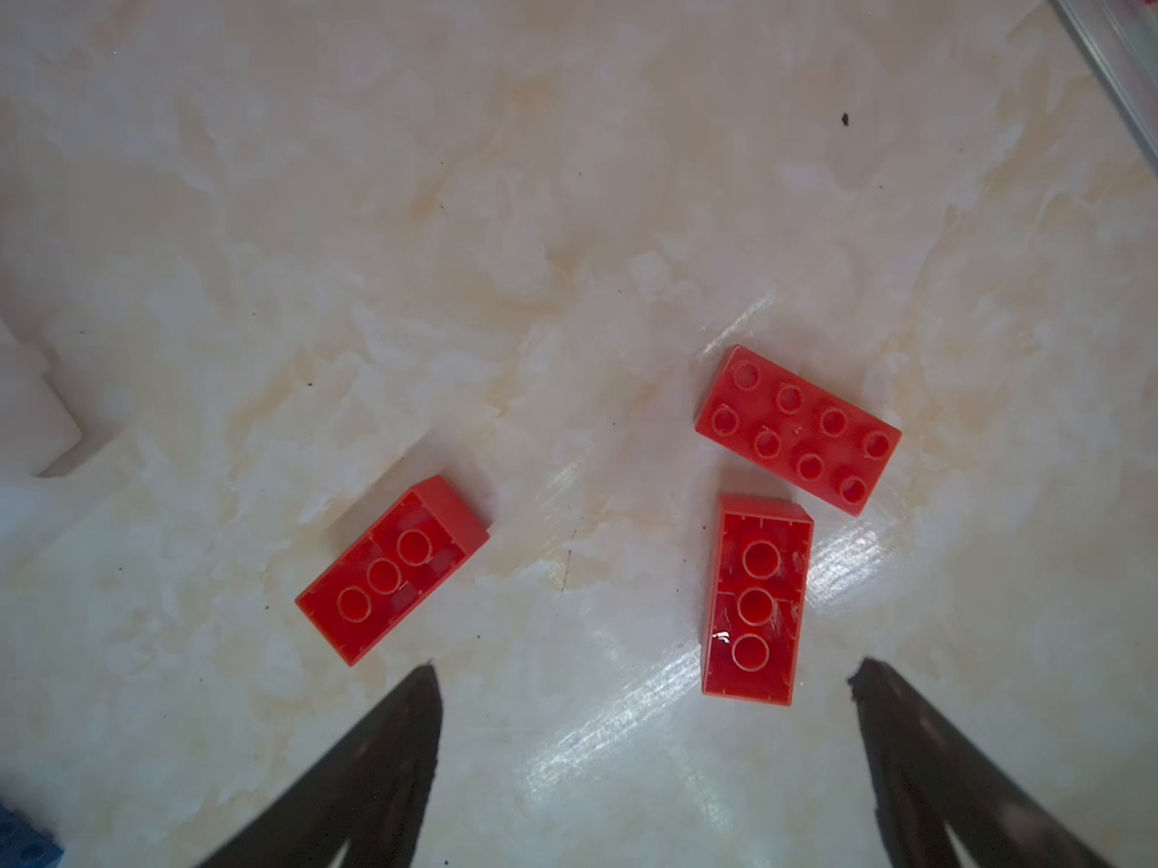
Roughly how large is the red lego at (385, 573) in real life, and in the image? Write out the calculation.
True size ≈ 6.8 cm
Opposite edges: (322, 633), (462, 502)
Apparent size = √((462 - 322)² + (633 - 502)²) = 192 px
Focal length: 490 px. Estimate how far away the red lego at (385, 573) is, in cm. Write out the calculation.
Depth = focal length · true size / apparent size = 490 · 6.8 / 192 = 17.4 cm
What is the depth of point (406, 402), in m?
0.20
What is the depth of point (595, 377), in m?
0.19
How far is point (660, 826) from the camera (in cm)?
20.5
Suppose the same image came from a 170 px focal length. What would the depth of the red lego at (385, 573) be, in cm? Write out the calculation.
Depth = focal length · true size / apparent size = 170 · 6.8 / 192 = 6.0 cm
